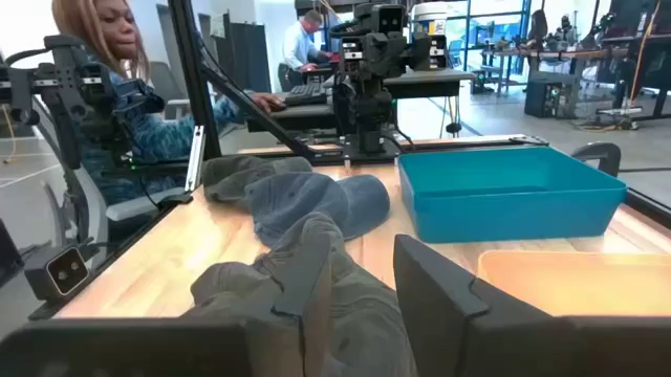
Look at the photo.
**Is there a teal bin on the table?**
Yes, a teal bin is sitting on the table.

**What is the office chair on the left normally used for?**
Sitting at a desk

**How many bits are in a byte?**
Eight bits

**The surface at (388, 189) — depth?**
I'd estimate 0.614 m.

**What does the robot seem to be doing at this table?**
It seems to be picking up caps from the table, perhaps to sort them into the bins.

**How far does the camera sit from the surface at (602, 52)?**
Roughly 3.778 m from the viewpoint.

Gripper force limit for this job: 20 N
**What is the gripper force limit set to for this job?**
20 N

**How far off is the spot at (166, 137) from whoever took this picture?**
Depth: 0.827 m.

